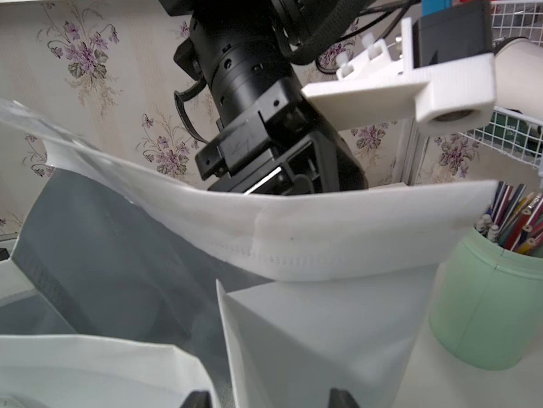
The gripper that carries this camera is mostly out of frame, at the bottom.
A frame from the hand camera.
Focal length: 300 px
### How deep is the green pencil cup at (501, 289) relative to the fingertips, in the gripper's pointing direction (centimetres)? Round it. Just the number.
19

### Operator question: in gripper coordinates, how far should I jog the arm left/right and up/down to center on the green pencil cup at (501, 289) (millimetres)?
right by 234, down by 92

